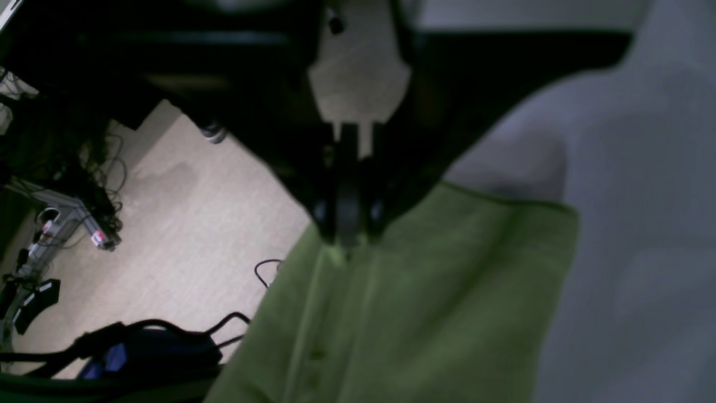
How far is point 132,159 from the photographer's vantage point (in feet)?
4.891

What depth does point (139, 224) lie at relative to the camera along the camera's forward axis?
4.152 feet

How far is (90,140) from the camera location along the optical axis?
61.64 inches

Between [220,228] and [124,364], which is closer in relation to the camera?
[124,364]

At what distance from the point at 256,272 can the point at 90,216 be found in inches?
35.39

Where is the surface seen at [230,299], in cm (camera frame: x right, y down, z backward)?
(-41.8, 32.7, -96.4)

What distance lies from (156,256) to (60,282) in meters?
0.565

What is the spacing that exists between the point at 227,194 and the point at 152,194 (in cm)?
41.0

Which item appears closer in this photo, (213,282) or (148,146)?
(213,282)

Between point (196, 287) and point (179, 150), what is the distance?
703 millimetres

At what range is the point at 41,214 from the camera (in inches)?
53.26

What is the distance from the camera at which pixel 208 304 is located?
0.986 metres

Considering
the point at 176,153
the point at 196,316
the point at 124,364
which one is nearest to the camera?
the point at 124,364

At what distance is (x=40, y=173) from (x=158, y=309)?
103.2 centimetres

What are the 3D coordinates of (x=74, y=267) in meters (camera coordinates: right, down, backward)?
(-1.237, 0.292, -1.306)

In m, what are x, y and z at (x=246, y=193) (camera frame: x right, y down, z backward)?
(-0.439, -0.026, -1.134)

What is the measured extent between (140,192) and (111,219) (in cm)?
15.4

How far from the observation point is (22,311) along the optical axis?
1237mm

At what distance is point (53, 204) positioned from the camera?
127.4 centimetres

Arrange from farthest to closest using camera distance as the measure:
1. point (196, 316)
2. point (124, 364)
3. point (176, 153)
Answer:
point (176, 153)
point (196, 316)
point (124, 364)

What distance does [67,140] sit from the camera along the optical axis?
1505 mm

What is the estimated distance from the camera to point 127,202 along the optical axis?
1.360 meters

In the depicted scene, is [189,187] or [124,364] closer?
[124,364]
